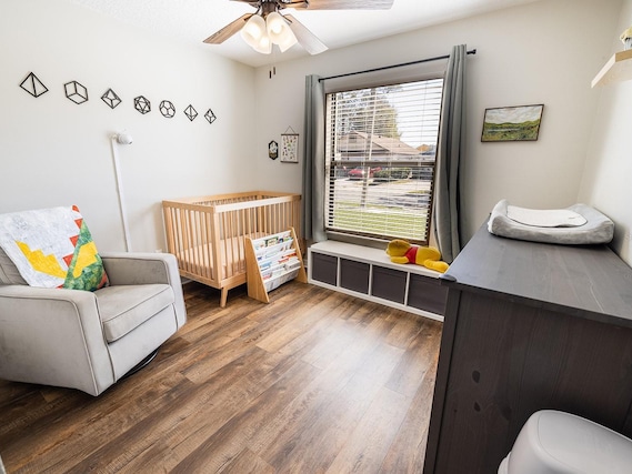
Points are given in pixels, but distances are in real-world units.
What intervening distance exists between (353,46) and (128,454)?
10.9 ft

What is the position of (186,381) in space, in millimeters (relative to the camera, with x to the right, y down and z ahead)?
(-754, 837, 1674)

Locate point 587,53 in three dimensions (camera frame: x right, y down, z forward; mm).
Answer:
(1731, -1171, 1894)

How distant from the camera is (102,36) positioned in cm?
218

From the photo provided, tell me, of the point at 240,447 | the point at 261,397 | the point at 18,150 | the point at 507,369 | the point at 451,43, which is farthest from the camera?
the point at 451,43

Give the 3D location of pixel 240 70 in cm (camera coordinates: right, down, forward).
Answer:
(-85, -188, 327)

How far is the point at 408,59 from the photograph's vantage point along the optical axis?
98.6 inches

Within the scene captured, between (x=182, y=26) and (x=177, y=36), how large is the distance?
243 millimetres

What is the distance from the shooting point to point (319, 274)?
9.81 feet

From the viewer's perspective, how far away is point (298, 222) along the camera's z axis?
10.9 ft

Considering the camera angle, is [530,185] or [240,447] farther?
[530,185]

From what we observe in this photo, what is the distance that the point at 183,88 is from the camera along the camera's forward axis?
9.07 feet

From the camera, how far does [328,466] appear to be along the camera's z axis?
48.1 inches

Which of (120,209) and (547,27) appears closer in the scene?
(547,27)

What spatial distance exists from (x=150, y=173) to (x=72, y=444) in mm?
2060

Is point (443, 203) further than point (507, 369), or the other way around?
point (443, 203)

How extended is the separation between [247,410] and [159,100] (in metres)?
2.62

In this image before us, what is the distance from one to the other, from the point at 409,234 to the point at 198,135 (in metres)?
2.32

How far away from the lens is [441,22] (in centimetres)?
230

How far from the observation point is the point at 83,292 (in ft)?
4.67

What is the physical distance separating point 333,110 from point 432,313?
2.13 meters

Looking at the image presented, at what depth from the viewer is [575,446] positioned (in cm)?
66

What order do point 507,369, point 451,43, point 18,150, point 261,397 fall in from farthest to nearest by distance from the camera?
point 451,43
point 18,150
point 261,397
point 507,369
